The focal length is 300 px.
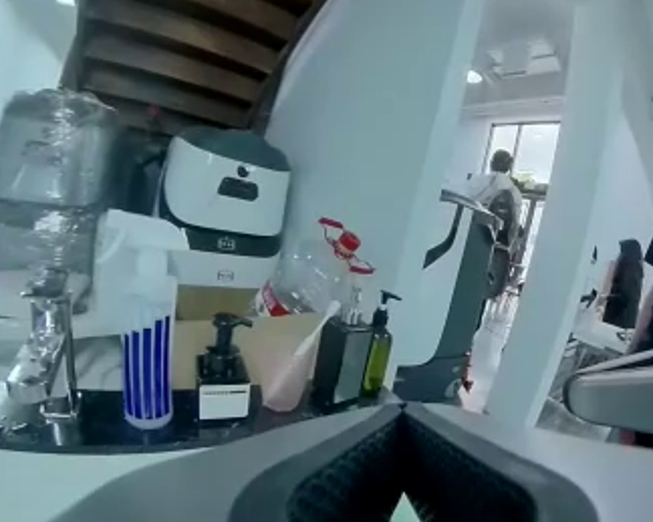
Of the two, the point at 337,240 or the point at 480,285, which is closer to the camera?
the point at 337,240

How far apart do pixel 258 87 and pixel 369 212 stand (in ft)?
5.254

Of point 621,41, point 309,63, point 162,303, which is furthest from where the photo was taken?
point 309,63

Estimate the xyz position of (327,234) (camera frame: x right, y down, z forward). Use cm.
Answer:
(0.2, -8.1, 94.5)

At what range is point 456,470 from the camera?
67mm

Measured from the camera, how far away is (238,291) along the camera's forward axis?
4.315 feet

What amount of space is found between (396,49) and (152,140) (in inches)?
68.04

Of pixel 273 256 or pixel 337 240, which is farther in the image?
pixel 273 256

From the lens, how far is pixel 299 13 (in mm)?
1530

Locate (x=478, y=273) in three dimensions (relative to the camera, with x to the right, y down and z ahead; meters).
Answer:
(0.768, 0.065, 1.412)

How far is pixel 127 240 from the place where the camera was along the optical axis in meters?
0.311

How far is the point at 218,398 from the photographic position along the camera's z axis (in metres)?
0.378

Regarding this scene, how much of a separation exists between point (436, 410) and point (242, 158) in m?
1.324

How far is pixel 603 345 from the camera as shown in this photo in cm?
149.8

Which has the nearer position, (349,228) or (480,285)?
(349,228)

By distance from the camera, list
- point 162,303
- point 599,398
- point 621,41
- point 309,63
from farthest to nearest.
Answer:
point 309,63 > point 621,41 > point 162,303 > point 599,398

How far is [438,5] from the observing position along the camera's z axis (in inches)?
32.08

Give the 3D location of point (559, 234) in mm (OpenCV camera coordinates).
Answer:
(1071, -123, 1145)

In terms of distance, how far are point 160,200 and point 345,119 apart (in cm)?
86.1

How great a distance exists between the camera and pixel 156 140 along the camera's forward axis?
1955 millimetres

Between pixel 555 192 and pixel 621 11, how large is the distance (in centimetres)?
120.3

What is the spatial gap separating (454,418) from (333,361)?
392mm

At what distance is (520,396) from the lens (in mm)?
1227
